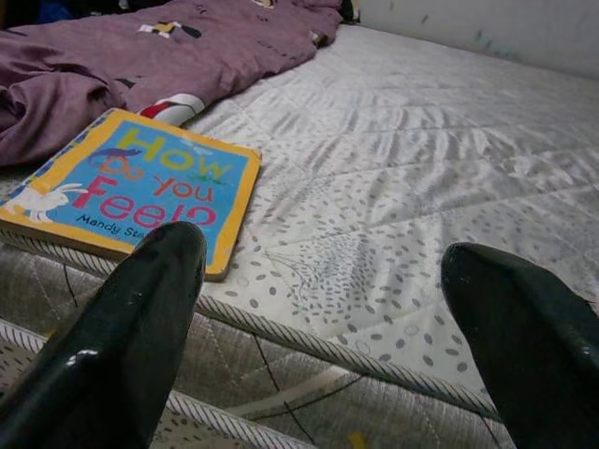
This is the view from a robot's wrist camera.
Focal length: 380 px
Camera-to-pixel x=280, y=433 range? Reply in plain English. The distance from the camera to pixel x=280, y=433 comes out to 24.3 centimeters.
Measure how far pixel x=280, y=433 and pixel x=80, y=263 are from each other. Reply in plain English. Pixel x=280, y=433 and pixel x=80, y=263 sit about 17.4 centimeters from each other.
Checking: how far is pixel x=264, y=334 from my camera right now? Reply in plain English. The camera is separated from pixel x=264, y=334 by 24.0 centimeters.
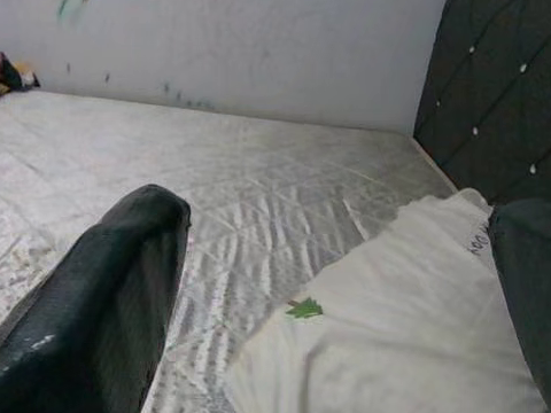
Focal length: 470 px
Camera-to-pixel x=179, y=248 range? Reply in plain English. The distance from the camera to pixel x=179, y=248 comes out to 9.9 centimeters.
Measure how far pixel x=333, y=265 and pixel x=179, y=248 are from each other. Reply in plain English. Pixel x=333, y=265 and pixel x=179, y=248 sit about 55.7 centimeters from each other.
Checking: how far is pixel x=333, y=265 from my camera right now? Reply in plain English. The camera is separated from pixel x=333, y=265 by 64.1 centimeters.
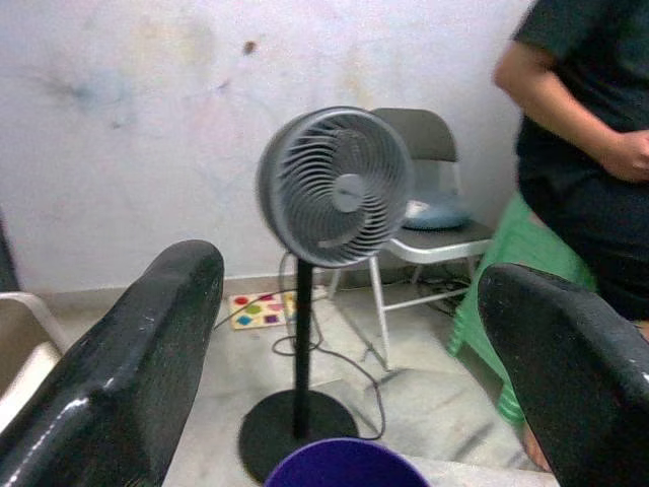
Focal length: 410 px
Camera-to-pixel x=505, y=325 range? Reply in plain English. The distance from the camera to pixel x=505, y=325 comes out to 9.1 centimeters.
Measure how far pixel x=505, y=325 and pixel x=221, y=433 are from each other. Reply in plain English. Pixel x=505, y=325 and pixel x=221, y=433 sit about 100.4 centimeters from each other.
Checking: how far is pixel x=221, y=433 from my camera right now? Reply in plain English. The camera is separated from pixel x=221, y=433 by 95.3 centimeters.
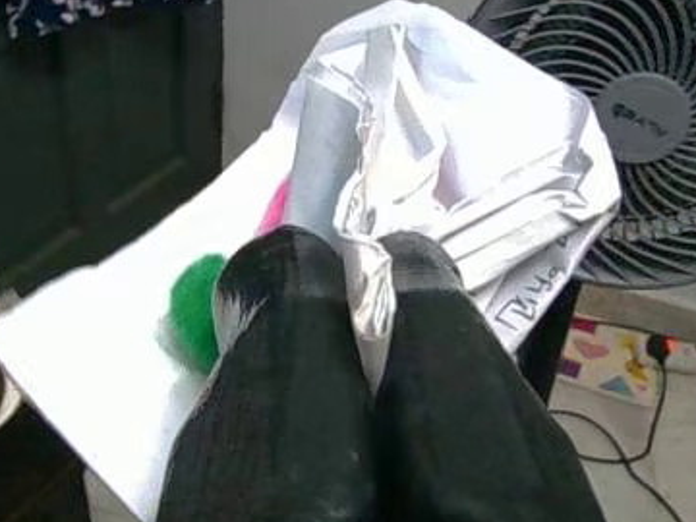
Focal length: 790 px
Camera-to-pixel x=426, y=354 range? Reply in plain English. The distance from the camera to pixel x=426, y=354 comes out to 6.9 centimeters.
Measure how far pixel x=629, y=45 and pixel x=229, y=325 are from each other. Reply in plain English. Pixel x=629, y=45 and pixel x=229, y=325 sit about 49.2 centimeters from each other.
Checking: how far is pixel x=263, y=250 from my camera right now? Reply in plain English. The camera is separated from pixel x=263, y=250 by 8.8 centimeters.
